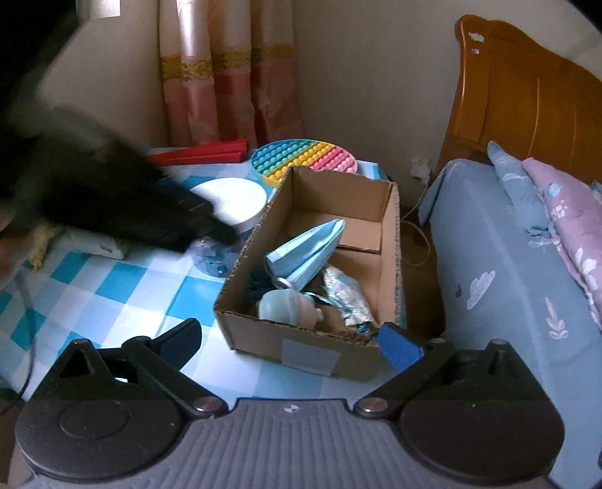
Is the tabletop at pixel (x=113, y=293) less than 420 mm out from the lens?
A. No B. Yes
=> B. Yes
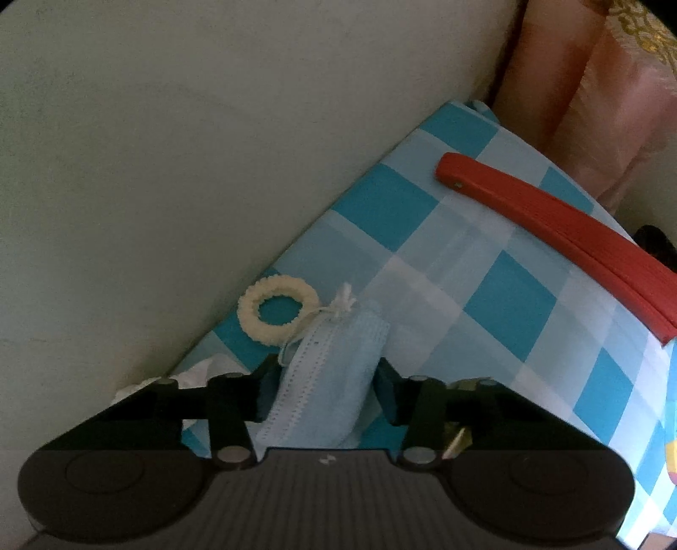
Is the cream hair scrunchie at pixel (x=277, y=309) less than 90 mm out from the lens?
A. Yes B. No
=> B. No
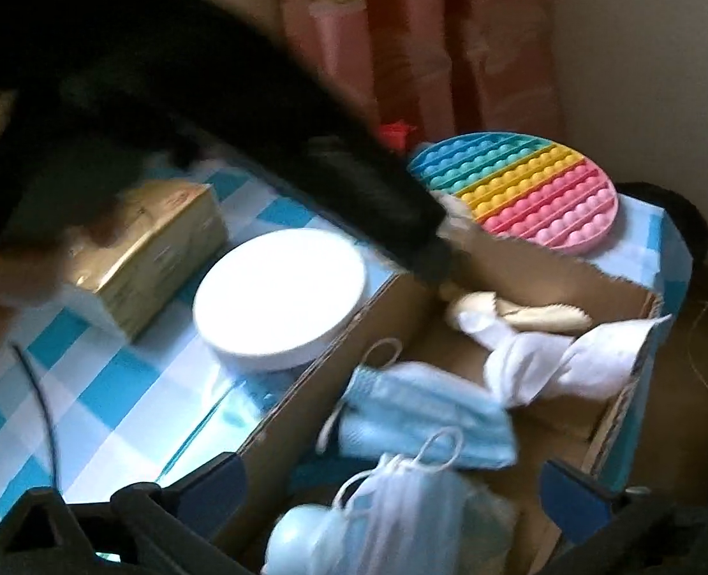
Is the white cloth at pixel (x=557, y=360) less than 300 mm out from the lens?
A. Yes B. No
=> A. Yes
